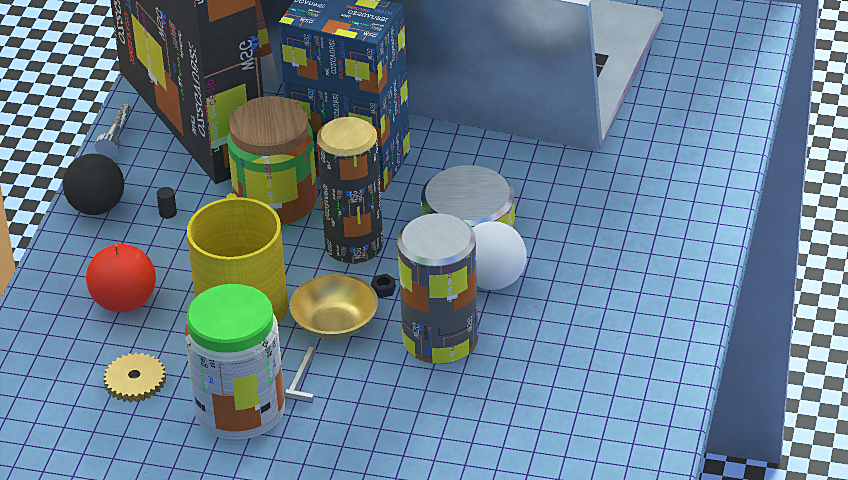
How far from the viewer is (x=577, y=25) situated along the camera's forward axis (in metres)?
2.350

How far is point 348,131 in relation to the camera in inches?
91.12

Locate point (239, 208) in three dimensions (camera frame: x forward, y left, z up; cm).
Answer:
(231.9, 16.2, 2.8)

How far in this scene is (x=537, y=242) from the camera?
7.870 feet

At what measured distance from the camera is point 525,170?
8.122 ft

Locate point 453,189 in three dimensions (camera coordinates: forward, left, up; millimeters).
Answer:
(2404, -27, 46)

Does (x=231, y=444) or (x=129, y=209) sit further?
(x=129, y=209)

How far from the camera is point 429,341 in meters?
2.262

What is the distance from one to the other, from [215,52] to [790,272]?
894mm

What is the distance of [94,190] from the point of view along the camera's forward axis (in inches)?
94.84

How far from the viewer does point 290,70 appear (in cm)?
240.3

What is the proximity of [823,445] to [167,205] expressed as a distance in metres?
1.118

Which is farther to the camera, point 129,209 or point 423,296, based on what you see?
point 129,209

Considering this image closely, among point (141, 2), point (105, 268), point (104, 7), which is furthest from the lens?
point (104, 7)

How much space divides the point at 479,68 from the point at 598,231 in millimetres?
190

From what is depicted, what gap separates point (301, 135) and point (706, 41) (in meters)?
0.470

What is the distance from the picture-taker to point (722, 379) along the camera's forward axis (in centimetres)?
314.2
